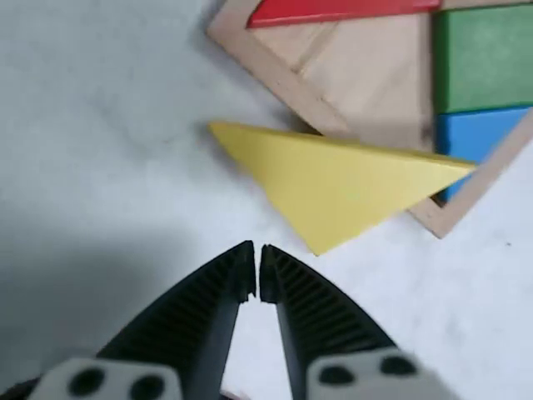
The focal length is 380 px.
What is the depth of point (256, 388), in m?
0.187
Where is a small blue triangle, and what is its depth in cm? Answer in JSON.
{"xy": [469, 135], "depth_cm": 15.4}
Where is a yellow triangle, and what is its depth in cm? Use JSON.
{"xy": [334, 187], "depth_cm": 15.1}
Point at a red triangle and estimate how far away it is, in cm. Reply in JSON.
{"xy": [272, 12], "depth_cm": 14.1}
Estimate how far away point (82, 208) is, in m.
0.163
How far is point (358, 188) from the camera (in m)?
0.150
